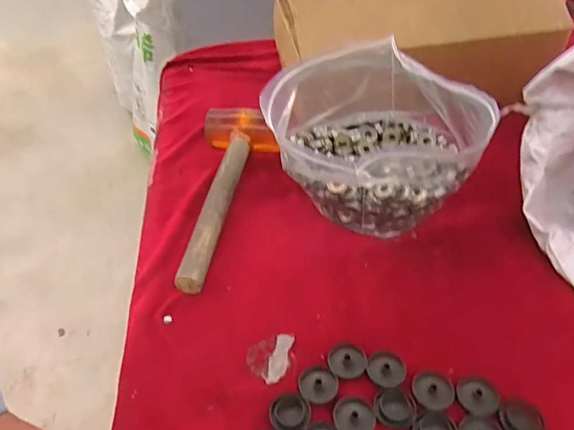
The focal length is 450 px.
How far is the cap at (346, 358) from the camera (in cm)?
40.2
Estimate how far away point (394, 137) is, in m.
0.42
